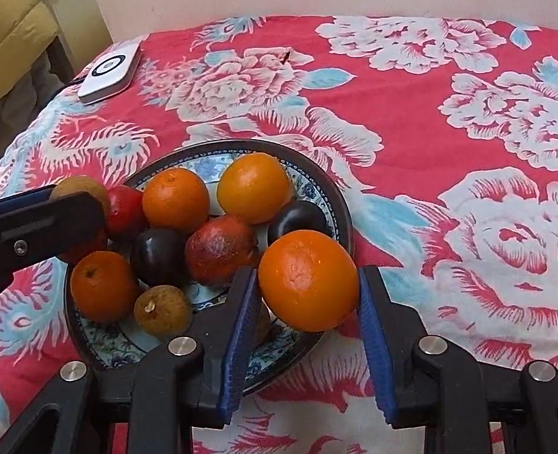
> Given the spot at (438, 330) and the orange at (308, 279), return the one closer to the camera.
The orange at (308, 279).
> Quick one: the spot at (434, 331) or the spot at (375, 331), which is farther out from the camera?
The spot at (434, 331).
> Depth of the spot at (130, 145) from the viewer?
25.5 cm.
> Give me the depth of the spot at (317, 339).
13.1 cm.
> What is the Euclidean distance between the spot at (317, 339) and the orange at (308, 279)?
3.7 cm.
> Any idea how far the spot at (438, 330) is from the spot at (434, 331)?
0.2 cm.
